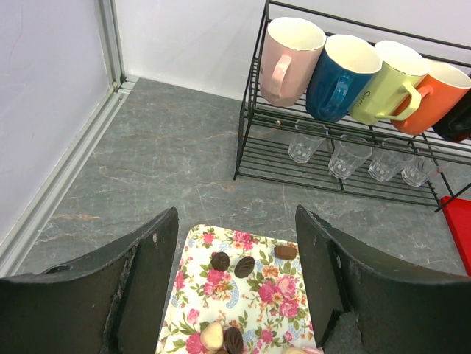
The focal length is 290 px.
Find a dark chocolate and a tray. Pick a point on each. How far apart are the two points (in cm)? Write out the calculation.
Dark chocolate: pixel (246, 265), depth ≈ 42.8 cm
Tray: pixel (263, 304), depth ≈ 41.0 cm
Gap in the image plane ≈ 5.6 cm
Depth gap = 42.8 - 41.0 = 1.8 cm
Straight-line distance = sqrt(gap in the image plane^2 + depth gap^2) = sqrt(5.6^2 + 1.8^2) = 5.9 cm
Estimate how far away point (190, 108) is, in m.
0.65
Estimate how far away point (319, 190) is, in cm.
56.5
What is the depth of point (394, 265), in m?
0.08
